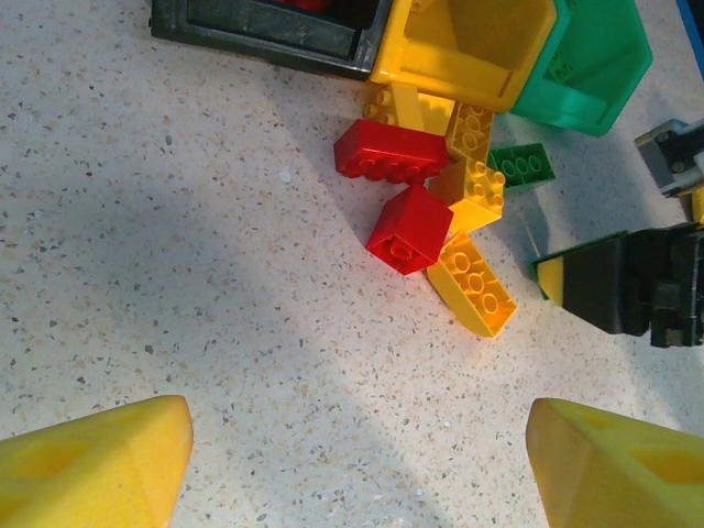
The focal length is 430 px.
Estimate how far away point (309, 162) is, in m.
0.26
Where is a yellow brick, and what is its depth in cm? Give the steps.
Pixel: (468, 186)
Edge pixels: (456, 162), (487, 224)
Apparent span = sqrt((487 - 456)^2 + (224 - 162)^2) = 69 px
True span ≈ 4.4 cm
Distance from the camera = focal length * true span / apparent span = 430 * 4.4 / 69 = 27.4 cm
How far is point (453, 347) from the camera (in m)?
0.27
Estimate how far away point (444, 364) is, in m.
0.27
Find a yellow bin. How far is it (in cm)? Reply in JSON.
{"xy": [429, 30], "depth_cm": 33.3}
